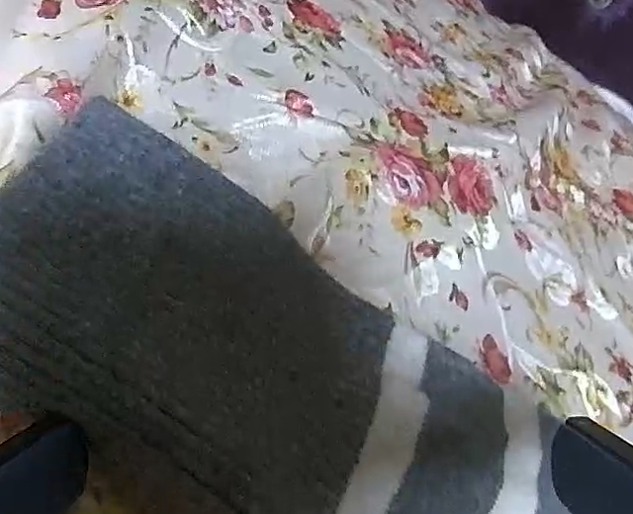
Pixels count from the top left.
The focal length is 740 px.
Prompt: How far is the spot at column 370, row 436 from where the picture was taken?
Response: The camera is 0.163 metres from the spot at column 370, row 436.

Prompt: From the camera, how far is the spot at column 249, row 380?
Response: Roughly 0.154 metres.

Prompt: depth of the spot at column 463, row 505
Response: Its depth is about 0.167 metres.

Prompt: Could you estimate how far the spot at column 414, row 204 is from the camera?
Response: Somewhere near 0.232 metres.

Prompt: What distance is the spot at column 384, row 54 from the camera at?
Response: Its depth is about 0.285 metres.

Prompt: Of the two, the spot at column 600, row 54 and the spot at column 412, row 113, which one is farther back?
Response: the spot at column 600, row 54

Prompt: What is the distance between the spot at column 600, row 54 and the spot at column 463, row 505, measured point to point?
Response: Approximately 0.441 metres.

